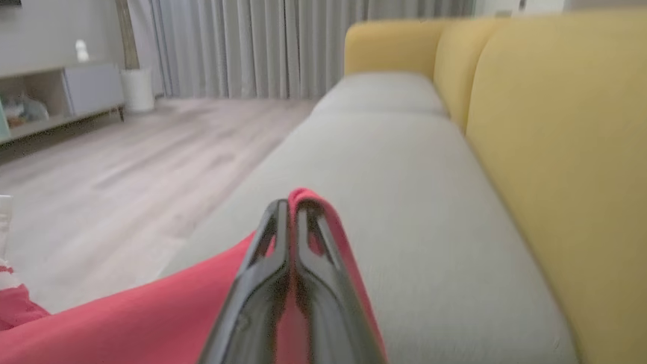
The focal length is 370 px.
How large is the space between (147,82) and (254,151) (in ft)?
5.409

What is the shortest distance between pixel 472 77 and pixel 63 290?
148.9 centimetres

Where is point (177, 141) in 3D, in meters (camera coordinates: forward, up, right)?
(2.334, 0.266, -0.955)

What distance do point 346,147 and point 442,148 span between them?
255mm

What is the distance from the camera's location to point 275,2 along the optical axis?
3336 millimetres

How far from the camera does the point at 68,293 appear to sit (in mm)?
978

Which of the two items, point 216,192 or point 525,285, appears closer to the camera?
point 525,285

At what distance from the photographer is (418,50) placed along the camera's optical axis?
2.454 meters

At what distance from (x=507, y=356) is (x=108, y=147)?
2426 millimetres

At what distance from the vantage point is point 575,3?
4.292 ft

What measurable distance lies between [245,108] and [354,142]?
7.911ft

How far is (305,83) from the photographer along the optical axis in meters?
3.580

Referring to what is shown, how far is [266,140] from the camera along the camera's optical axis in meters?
2.307

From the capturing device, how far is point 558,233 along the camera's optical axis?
1.865 feet

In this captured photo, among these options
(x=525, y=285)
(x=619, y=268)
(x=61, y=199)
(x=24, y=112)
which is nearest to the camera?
(x=619, y=268)

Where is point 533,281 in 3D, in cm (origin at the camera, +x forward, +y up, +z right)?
(52.0, -13.5, 28.3)

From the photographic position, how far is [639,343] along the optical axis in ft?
1.259

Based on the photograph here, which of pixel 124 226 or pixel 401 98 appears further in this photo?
pixel 401 98

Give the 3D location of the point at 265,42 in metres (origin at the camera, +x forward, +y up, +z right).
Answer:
(3.491, 1.334, -0.557)

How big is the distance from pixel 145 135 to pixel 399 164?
2.163m

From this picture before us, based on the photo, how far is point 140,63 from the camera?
3369 mm

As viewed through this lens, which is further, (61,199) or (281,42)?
(281,42)

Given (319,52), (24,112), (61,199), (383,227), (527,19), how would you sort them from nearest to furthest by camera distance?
(383,227), (527,19), (61,199), (24,112), (319,52)
